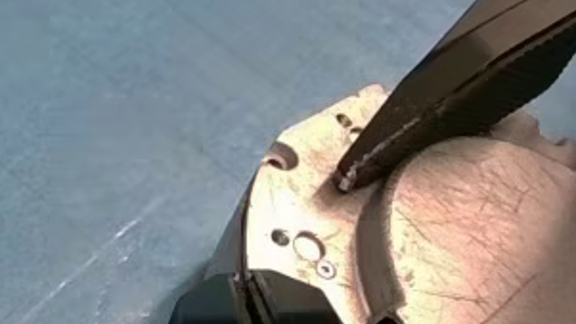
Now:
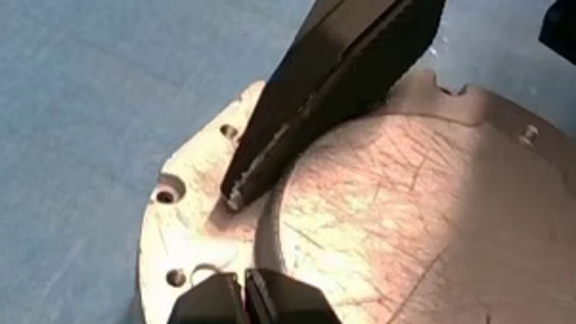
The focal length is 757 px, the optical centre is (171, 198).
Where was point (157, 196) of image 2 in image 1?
[268, 161]
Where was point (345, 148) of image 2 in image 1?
[458, 159]
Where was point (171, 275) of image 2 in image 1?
[275, 233]
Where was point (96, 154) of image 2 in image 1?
[188, 124]
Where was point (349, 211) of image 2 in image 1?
[456, 215]
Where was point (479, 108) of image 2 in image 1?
out of view
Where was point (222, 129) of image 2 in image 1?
[338, 117]
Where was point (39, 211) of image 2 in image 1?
[125, 160]
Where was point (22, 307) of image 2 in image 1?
[93, 242]
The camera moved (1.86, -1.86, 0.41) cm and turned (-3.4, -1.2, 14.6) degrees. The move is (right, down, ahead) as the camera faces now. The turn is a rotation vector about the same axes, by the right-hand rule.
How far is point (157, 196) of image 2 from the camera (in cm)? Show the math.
Same point in image 1: (268, 161)
Lens distortion: small
Corrected for the turn = (268, 161) rotated by (3.4, 1.2, -14.6) degrees = (266, 91)
Parallax in x = 266 - 157 = 109 px
Pixels from centre = 266 - 171 = 95 px
Depth = (focal length × move right - pixels from centre × move ahead) / parallax = (757 × 1.86 - 95 × 0.41) / 109 = (1408.02 - 38.95) / 109 = 1369.07 / 109 = 12.6 cm
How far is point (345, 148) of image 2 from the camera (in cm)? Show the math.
Same point in image 1: (458, 159)
Lens distortion: small
Corrected for the turn = (458, 159) rotated by (3.4, 1.2, -14.6) degrees = (453, 39)
Parallax in y = 39 - 148 = -109 px
Pixels from centre = 39 - 198 = -159 px
Depth = (focal length × move down - pixels from centre × move ahead) / parallax = (757 × (-1.86) - (-159) × 0.41) / (-109) = (-1408.02 - (-65.19)) / (-109) = -1342.83 / (-109) = 12.3 cm
